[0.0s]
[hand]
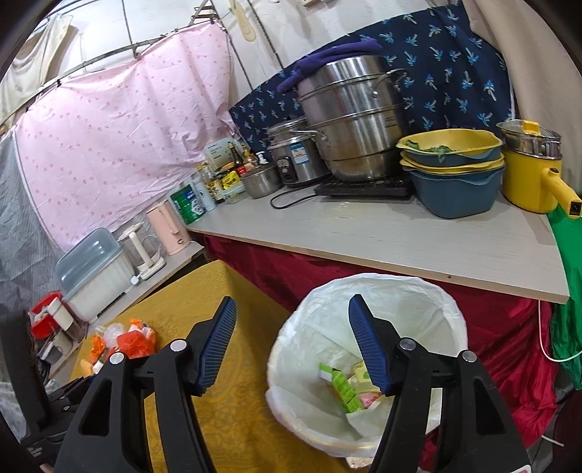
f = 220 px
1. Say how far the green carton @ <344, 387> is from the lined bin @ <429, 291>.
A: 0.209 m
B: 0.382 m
A
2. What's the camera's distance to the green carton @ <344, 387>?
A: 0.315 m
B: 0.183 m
A
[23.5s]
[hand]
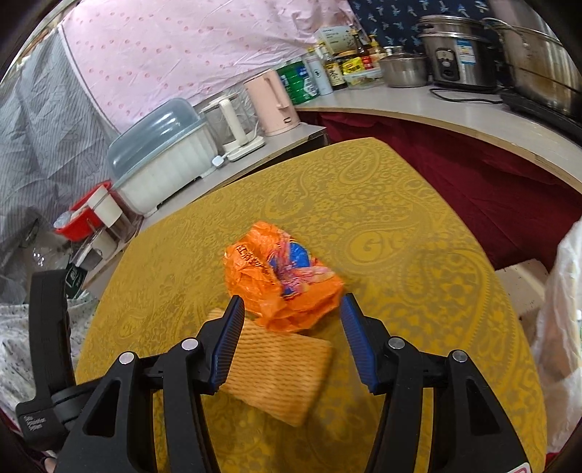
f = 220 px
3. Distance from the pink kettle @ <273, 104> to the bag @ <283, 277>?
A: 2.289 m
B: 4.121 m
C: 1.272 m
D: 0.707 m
D
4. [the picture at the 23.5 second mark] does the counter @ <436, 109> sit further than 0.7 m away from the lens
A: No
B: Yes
A
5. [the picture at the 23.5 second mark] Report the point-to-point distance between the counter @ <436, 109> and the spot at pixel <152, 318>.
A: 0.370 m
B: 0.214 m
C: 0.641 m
C
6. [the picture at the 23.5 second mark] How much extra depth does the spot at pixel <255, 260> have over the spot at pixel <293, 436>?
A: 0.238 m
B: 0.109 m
B
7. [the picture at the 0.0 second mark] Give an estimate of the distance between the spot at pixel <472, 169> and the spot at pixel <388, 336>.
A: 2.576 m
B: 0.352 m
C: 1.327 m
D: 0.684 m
B
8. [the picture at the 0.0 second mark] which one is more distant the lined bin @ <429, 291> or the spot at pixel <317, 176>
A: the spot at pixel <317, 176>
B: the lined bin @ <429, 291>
A
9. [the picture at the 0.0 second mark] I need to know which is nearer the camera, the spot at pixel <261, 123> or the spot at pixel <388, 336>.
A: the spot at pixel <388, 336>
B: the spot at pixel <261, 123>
A
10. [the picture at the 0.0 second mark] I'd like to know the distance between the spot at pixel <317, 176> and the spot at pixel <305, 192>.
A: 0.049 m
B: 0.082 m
B
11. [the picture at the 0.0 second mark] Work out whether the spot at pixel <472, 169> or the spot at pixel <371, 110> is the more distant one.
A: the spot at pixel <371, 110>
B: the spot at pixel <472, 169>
A
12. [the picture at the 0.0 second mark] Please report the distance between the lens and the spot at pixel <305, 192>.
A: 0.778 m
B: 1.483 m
A
